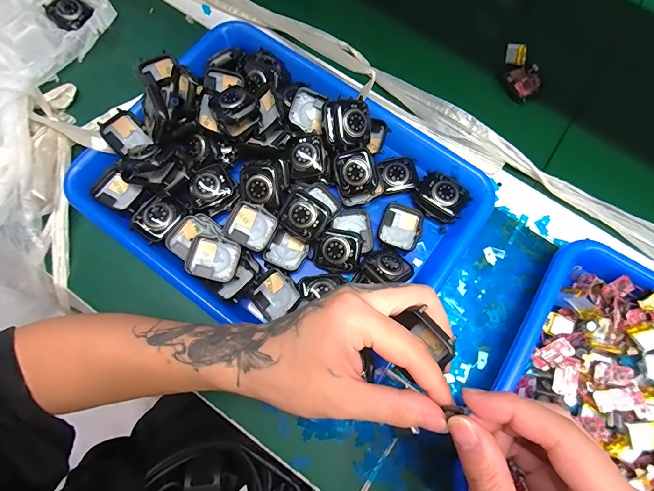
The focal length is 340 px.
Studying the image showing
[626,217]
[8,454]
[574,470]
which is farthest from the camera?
[626,217]

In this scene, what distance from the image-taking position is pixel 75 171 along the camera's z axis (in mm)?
309

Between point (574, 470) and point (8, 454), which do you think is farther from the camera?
point (8, 454)

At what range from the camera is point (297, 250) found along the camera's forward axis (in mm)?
322

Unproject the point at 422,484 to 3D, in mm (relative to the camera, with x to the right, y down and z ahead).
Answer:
(78, 195, 277)

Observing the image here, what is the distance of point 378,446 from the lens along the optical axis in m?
0.284

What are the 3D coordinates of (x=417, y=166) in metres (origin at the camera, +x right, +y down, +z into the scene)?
(0.091, -0.079, 0.338)

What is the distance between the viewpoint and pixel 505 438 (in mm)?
182

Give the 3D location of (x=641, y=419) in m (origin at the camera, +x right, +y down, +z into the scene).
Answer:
(0.227, 0.126, 0.245)

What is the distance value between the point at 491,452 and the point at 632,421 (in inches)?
6.45

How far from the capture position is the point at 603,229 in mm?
335

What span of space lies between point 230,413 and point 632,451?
305mm

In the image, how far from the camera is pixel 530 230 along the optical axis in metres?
0.334

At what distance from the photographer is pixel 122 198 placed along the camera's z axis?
31.9 centimetres

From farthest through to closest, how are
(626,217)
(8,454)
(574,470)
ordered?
(626,217)
(8,454)
(574,470)

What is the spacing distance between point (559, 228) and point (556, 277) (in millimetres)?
68

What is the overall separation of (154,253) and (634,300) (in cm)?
41.8

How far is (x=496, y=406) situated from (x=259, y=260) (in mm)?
215

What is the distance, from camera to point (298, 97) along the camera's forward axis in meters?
0.325

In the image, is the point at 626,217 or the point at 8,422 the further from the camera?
the point at 626,217

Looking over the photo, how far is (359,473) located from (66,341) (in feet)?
0.825

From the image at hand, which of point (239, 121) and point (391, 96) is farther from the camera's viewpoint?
point (391, 96)

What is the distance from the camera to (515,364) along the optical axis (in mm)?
272
